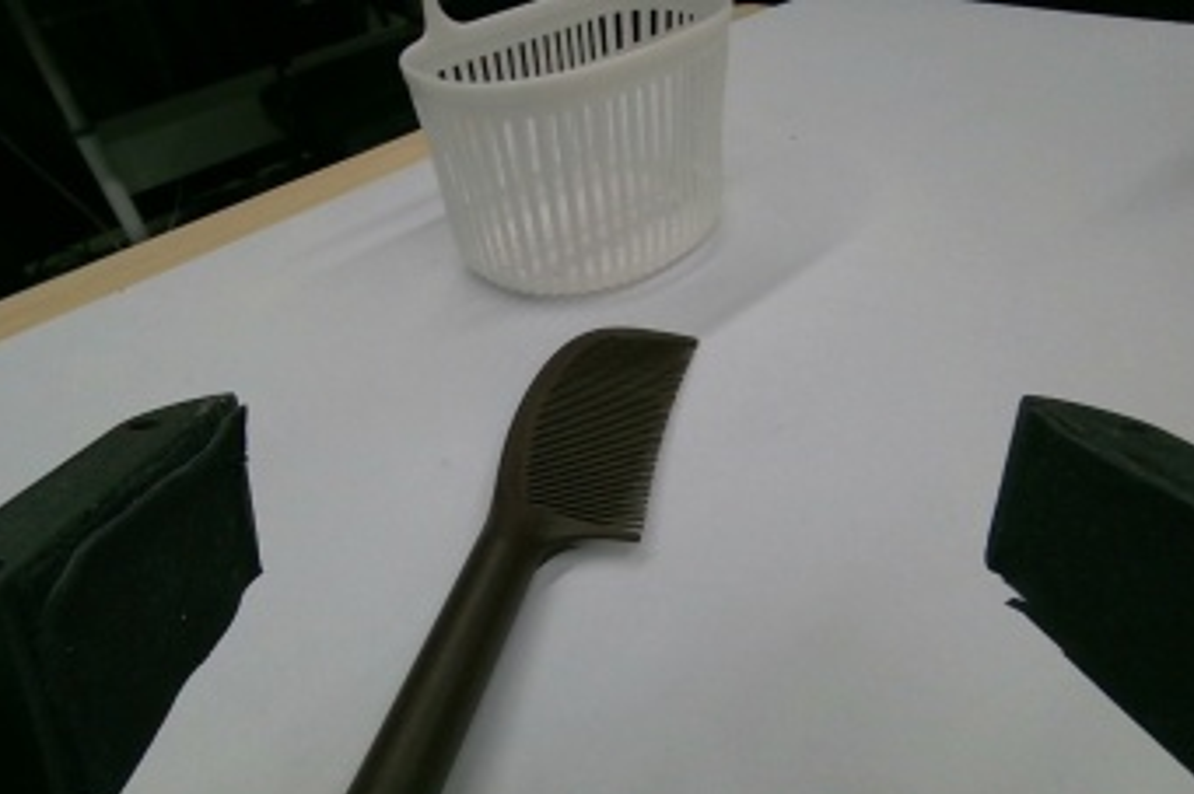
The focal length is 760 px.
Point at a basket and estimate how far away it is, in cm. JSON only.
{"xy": [565, 89], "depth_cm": 25.5}
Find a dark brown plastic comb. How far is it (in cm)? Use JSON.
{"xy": [600, 397], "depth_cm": 26.4}
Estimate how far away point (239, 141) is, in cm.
161.1
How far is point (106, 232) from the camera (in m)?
1.603
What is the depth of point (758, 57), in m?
0.529
